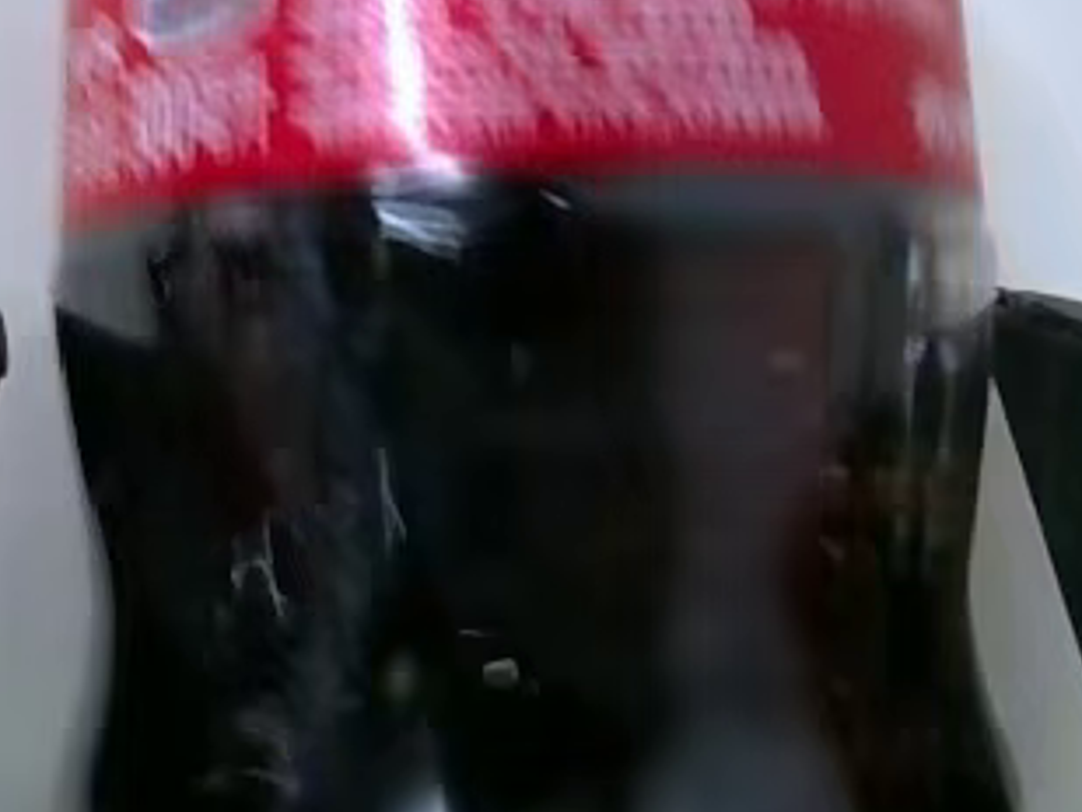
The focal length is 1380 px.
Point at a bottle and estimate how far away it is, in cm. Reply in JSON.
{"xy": [523, 260], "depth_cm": 7.0}
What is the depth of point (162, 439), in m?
0.078
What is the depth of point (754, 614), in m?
0.072
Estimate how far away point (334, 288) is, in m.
0.072
